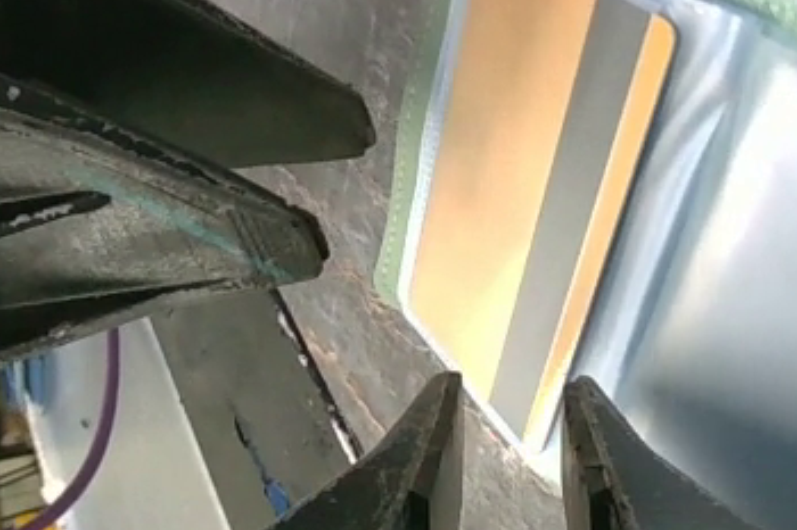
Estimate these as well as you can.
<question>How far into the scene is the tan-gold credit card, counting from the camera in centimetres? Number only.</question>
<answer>15.7</answer>
